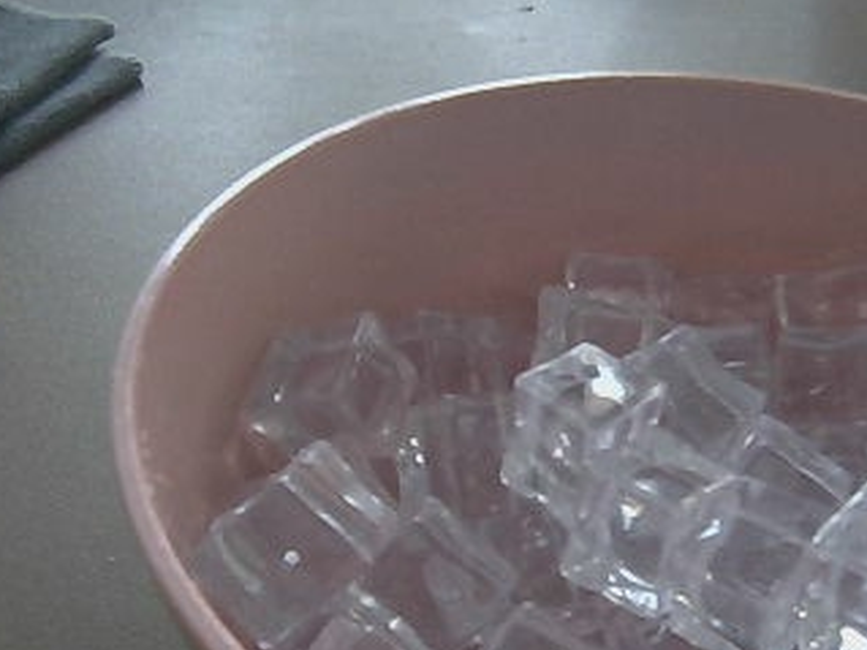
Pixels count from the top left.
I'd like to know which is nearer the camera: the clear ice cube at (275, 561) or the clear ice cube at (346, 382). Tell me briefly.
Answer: Closer: the clear ice cube at (275, 561)
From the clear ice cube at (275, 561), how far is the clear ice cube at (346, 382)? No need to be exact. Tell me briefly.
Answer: 0.04 m or so.
